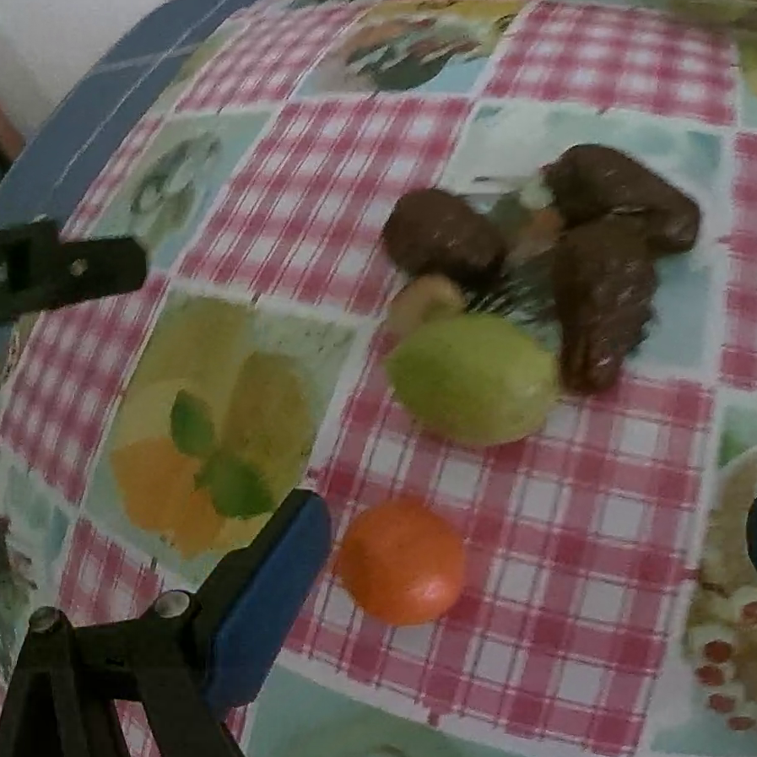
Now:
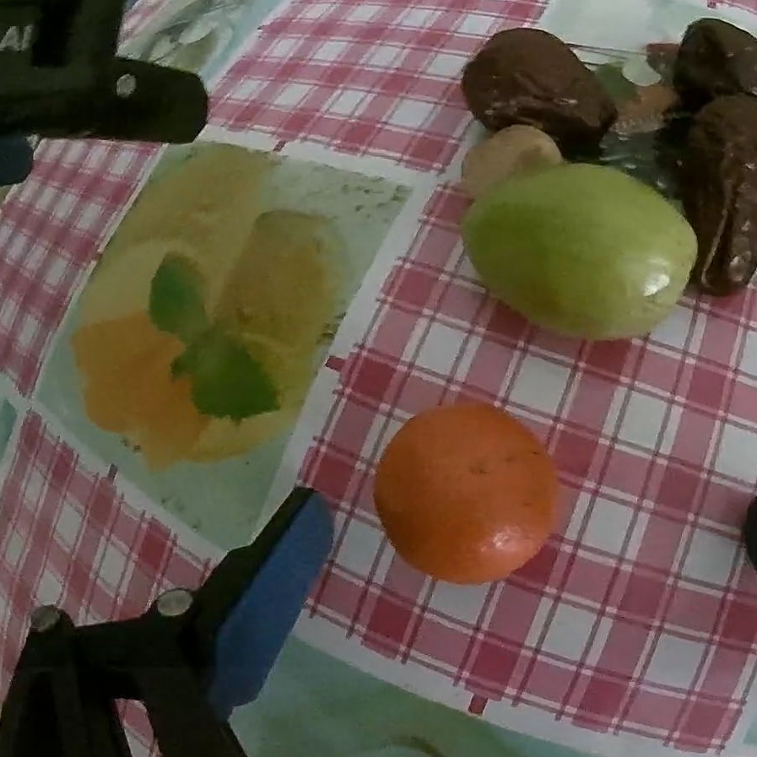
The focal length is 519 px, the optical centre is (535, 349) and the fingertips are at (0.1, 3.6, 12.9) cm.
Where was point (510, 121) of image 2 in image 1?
[422, 272]
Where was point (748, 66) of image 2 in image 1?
[610, 190]
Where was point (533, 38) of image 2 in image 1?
[427, 201]
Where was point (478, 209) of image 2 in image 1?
[394, 355]
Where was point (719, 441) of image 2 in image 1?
[603, 510]
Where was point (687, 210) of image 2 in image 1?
[564, 326]
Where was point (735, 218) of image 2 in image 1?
[594, 333]
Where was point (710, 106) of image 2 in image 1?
[571, 236]
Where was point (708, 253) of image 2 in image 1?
[577, 363]
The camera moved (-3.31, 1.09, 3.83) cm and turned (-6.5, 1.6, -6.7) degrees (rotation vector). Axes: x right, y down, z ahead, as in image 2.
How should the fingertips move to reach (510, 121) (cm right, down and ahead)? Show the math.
In image 1: (422, 272)
Lens distortion: significant, but it mostly cancels in the depth
With the camera's turn undone = (422, 272) rotated by (6.5, -1.6, 6.7) degrees = (417, 196)
Shift in x = 417 − 510 = -93 px
Pixels from centre = 417 − 535 = -118 px
Depth = (focal length × move right − pixels from centre × move ahead) / shift = (519 × (-3.31) − (-118) × 3.83) / (-93) = (-1717.89 − (-451.94)) / (-93) = -1265.95 / (-93) = 13.6 cm
Right of the camera ≈ -0.7 cm
Down from the camera ≈ -6.5 cm
Offset = (right, down, depth) − fingertips = (-0.7, -6.5, 13.6) − (0.1, 3.6, 12.9) = (-0.8, -10.1, 0.7) cm
Between the fingers? no
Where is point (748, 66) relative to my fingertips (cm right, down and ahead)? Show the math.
In image 1: (610, 190)
Lens distortion: too large to triangulate
Depth by eye ≈ 12.3 cm
Right of the camera ≈ 6.1 cm
Down from the camera ≈ -8.1 cm
Offset = (right, down, depth) − fingertips = (6.1, -8.1, 12.3) − (0.1, 3.6, 12.9) = (6.0, -11.7, -0.6) cm
Between the fingers? no
